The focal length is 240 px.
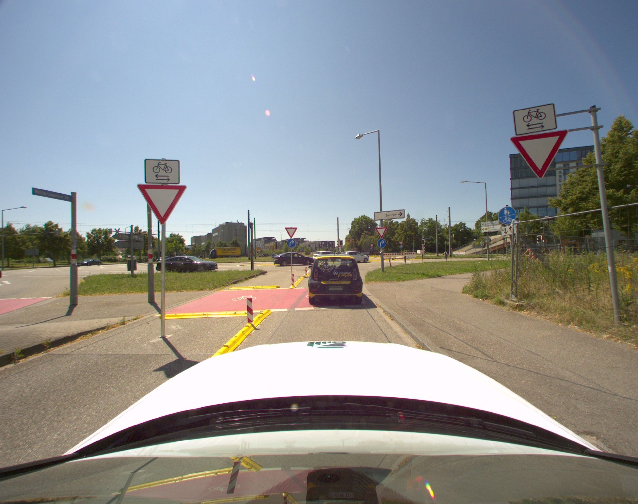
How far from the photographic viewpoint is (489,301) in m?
6.13

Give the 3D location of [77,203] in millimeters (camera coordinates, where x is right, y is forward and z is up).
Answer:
(-8118, 7887, 1537)

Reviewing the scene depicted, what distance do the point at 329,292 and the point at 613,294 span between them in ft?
17.5

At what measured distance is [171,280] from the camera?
41.1 feet

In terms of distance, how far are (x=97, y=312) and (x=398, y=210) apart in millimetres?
14949

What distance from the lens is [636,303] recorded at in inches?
130

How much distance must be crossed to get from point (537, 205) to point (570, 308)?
8715cm

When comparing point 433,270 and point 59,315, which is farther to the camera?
point 433,270

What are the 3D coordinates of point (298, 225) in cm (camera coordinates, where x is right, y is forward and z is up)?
(-171, 1627, 172)

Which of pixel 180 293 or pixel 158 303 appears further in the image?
pixel 180 293

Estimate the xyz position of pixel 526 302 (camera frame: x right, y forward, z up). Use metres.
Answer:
(4.50, 5.28, -1.13)

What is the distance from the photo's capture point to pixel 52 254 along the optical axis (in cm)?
5138

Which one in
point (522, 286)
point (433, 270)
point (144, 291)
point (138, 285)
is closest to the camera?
point (522, 286)

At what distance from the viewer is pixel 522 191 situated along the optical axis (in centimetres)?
6943

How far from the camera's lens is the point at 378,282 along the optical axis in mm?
11749

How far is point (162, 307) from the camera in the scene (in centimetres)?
684

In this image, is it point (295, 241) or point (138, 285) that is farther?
point (295, 241)

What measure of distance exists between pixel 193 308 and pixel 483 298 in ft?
26.3

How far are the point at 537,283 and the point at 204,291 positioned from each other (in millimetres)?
10778

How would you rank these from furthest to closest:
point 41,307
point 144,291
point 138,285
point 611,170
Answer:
point 611,170 → point 138,285 → point 144,291 → point 41,307

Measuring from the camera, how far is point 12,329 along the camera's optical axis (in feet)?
15.1

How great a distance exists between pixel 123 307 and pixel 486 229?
34166 millimetres

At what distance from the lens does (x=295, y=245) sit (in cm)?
1626
